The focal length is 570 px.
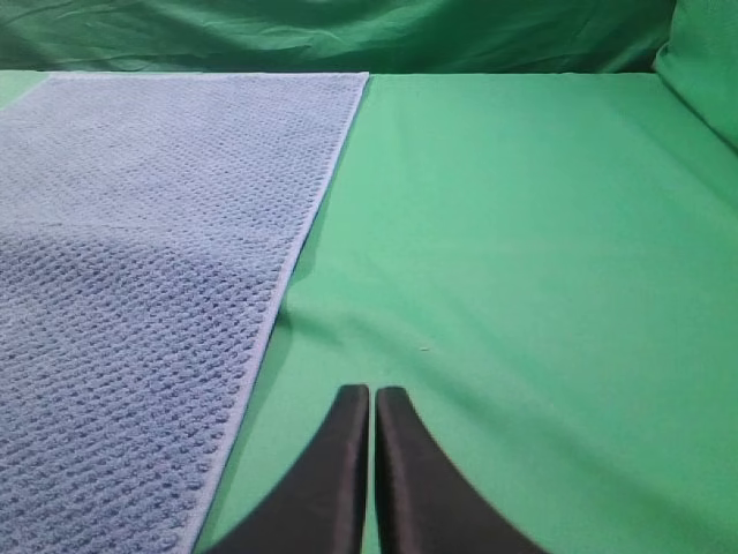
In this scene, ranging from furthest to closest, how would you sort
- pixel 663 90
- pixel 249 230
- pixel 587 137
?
1. pixel 663 90
2. pixel 587 137
3. pixel 249 230

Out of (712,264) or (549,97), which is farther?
(549,97)

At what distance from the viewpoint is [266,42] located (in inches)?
28.25

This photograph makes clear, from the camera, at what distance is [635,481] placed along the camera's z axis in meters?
0.249

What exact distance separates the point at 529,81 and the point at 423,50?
13.6 cm

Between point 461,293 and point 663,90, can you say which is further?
point 663,90

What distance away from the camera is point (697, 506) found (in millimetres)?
239

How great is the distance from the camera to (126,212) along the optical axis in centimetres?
44.5

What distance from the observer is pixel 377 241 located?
0.403 metres

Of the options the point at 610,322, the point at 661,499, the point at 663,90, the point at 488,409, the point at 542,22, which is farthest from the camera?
the point at 542,22

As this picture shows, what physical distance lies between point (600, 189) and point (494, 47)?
0.308 metres

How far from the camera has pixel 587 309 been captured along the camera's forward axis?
33.7 centimetres

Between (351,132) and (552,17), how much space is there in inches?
11.35

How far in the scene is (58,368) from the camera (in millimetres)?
316

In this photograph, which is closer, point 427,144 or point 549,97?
point 427,144

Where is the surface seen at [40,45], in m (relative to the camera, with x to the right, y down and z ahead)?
(-0.436, -0.291, 0.767)

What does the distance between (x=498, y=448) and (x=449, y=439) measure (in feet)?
0.075

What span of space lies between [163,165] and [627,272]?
0.389 m

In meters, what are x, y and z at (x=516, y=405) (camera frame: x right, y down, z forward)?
(0.074, 0.071, 0.284)

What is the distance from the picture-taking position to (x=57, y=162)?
528 mm

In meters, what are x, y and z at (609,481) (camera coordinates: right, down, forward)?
(0.105, 0.095, 0.250)

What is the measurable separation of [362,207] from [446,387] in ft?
0.614

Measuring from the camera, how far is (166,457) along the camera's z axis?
0.885 feet
